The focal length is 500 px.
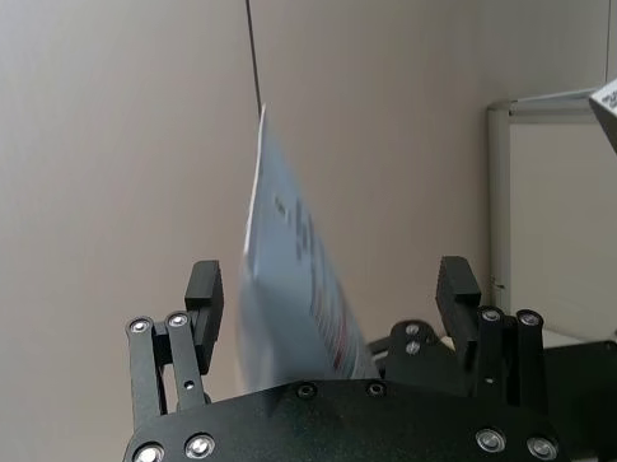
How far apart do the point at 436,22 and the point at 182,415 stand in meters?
0.692

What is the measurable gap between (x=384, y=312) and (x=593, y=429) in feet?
1.792

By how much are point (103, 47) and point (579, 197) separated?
0.675 meters

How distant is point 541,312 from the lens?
84.5 cm

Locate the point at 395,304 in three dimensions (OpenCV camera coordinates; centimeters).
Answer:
(12.6, 10.7, 73.3)

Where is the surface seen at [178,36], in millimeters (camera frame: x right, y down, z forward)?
(-115, -173, 439)

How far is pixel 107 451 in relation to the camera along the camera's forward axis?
459 mm

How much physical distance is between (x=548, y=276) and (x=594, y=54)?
582 millimetres

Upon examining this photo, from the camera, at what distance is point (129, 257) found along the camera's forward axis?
0.442 meters

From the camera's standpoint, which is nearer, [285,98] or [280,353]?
[280,353]

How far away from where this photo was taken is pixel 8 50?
0.353 m

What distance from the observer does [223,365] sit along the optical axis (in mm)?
540

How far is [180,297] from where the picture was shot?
485 millimetres

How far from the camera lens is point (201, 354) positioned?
0.493 ft

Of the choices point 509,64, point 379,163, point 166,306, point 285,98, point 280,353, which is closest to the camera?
point 280,353

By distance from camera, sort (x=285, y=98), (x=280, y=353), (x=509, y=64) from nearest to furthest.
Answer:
(x=280, y=353), (x=285, y=98), (x=509, y=64)

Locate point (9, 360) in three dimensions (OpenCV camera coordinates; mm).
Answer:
(-230, 100, 387)

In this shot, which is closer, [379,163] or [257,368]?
[257,368]

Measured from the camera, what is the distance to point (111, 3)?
395mm

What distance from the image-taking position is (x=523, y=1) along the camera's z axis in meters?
0.833

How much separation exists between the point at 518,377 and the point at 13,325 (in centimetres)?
37.6

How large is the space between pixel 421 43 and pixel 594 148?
291 mm

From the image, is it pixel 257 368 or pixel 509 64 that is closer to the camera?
pixel 257 368
